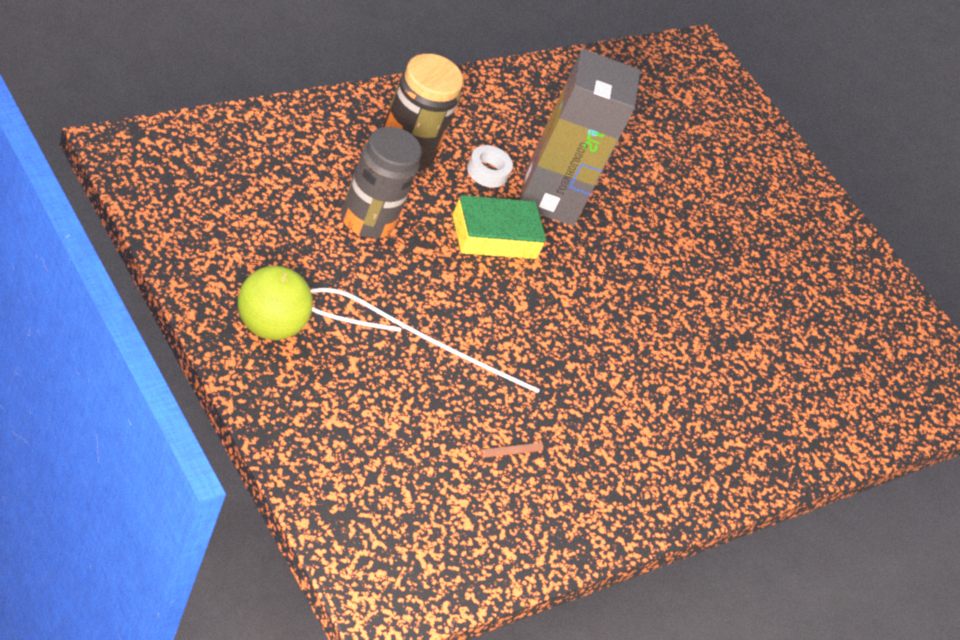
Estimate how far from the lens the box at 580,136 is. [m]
About 2.0 metres
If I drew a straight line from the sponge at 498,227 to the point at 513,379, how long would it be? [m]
About 0.2 metres
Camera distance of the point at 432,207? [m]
About 2.1 metres
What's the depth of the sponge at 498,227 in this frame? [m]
About 2.0 metres
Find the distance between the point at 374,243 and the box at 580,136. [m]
About 0.3 metres
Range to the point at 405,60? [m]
About 3.2 metres
